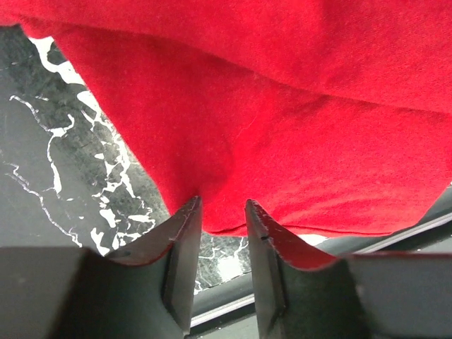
- left or right from the jaws to the red cloth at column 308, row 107: Right
- approach-axis distance from the jaw tips to the red cloth: 1.7 in
